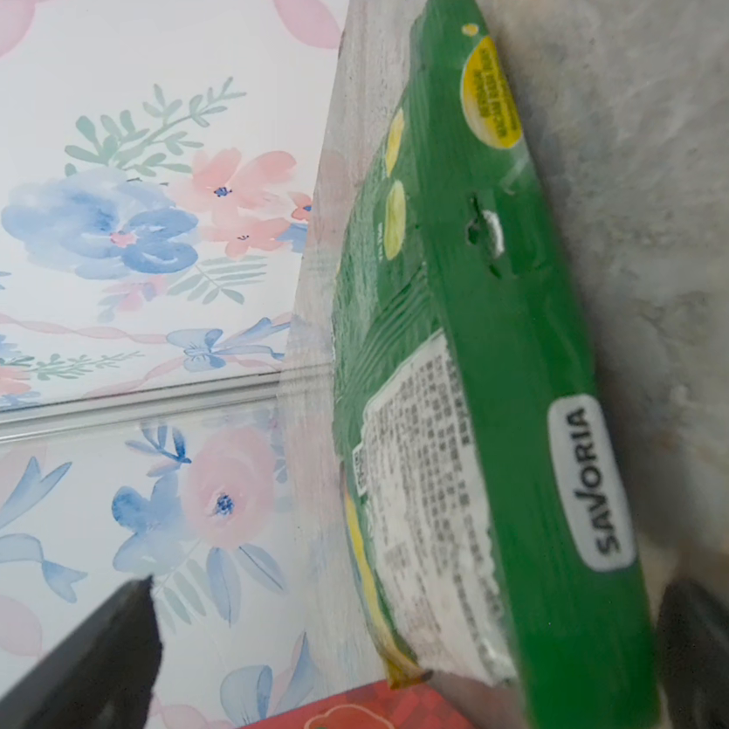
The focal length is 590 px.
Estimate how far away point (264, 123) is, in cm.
38.9
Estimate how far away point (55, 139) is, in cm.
36.6
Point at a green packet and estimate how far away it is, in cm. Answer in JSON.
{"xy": [486, 507], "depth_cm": 9.5}
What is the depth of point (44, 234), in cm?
45.0
